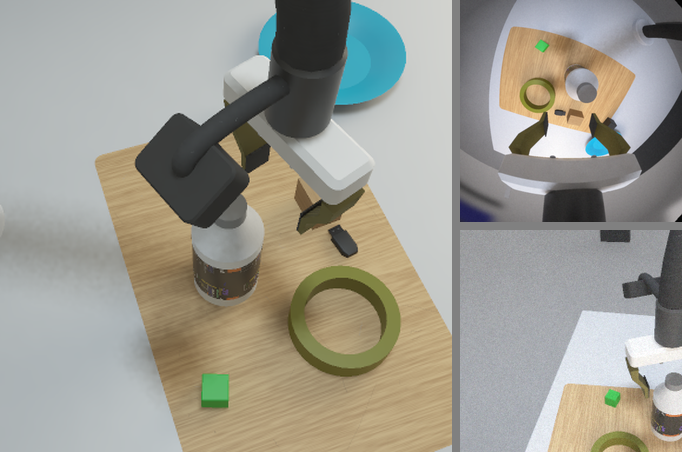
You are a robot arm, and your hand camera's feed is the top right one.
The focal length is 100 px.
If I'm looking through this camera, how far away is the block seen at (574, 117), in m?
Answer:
0.284 meters.
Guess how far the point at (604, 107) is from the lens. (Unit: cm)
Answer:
31.8 centimeters.
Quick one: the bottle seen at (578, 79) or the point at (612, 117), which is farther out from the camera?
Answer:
The point at (612, 117).
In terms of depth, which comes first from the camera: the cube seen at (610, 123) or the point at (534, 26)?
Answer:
The point at (534, 26).
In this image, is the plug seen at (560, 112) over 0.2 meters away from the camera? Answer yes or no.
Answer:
Yes.
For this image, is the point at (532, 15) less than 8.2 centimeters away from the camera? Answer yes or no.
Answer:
No.
